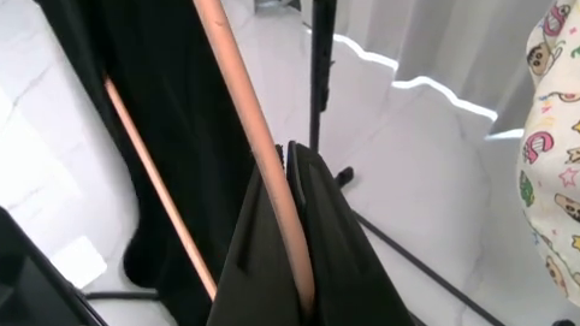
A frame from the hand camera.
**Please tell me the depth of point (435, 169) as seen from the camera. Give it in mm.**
Somewhere near 1378 millimeters.

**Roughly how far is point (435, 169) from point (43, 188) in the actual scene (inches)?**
It comes to 55.1 inches.

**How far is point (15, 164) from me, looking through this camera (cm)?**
It's about 141.1 centimeters away.

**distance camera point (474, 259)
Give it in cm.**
Around 118.9 centimeters.

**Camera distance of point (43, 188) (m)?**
Point (43, 188) sits about 1.342 meters away.

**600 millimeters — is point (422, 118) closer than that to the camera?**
No

